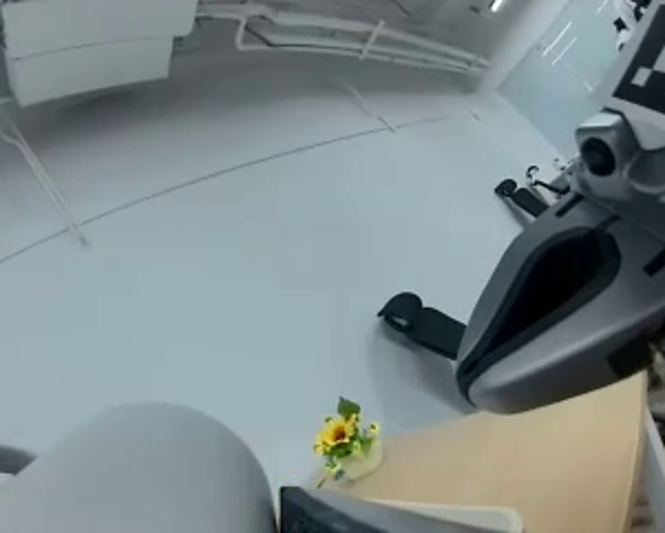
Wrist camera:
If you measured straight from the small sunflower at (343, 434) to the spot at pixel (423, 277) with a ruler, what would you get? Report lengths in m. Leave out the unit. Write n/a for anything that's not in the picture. 1.26
